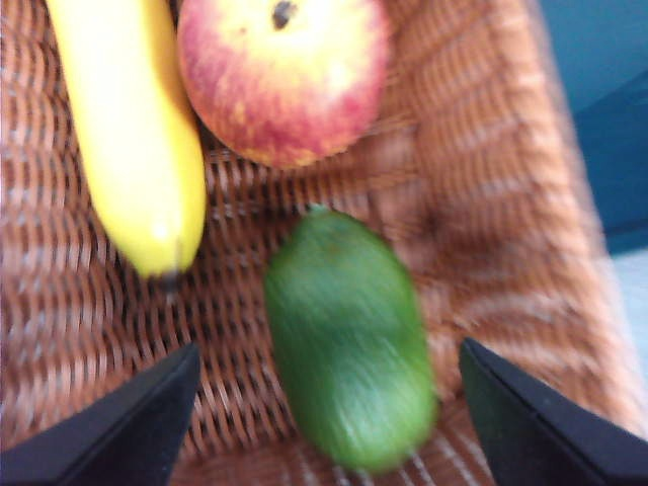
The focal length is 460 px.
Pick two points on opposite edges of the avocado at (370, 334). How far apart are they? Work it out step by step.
Real span ≈ 5.1 cm
Opposite edges: (273, 351), (424, 325)
Span in the image = √((424 - 273)² + (351 - 325)²) = 153 px
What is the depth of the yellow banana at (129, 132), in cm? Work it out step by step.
Real span ≈ 3.9 cm
Opposite edges: (79, 144), (193, 119)
Span in the image = √((193 - 79)² + (144 - 119)²) = 117 px
Depth = focal length · real span / span in the image = 460 · 3.9 / 117 = 15.3 cm
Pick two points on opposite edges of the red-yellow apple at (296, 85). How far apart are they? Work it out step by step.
Real span ≈ 6.4 cm
Opposite edges: (185, 85), (383, 85)
Span in the image = 383 - 185 = 198 px
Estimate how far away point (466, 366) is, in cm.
11.6
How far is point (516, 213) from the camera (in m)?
0.155
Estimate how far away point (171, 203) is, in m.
0.152
